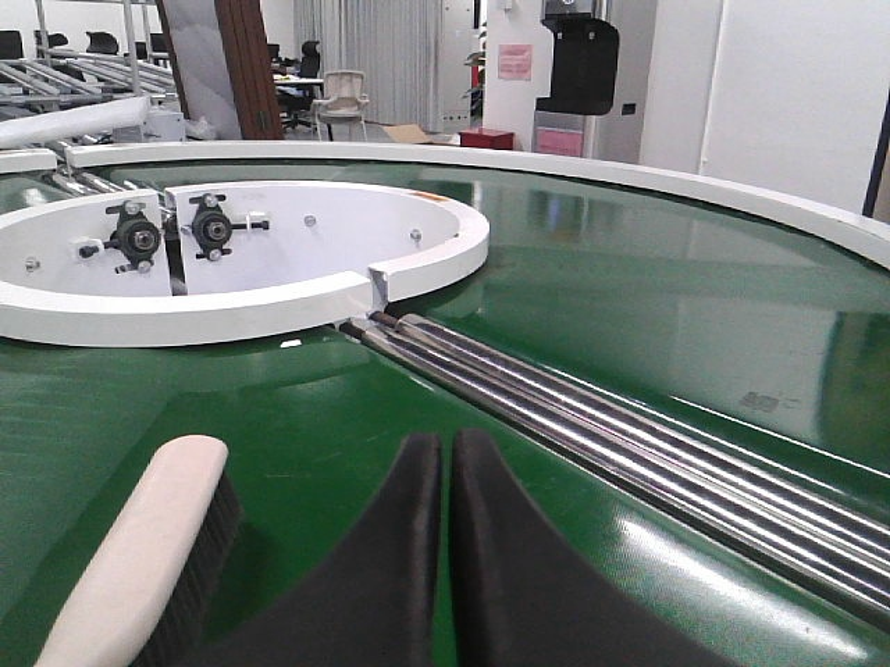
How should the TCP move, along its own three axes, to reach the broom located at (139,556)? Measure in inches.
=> left by 4.7; down by 4.6; forward by 4.7
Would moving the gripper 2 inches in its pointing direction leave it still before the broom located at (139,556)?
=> Yes.
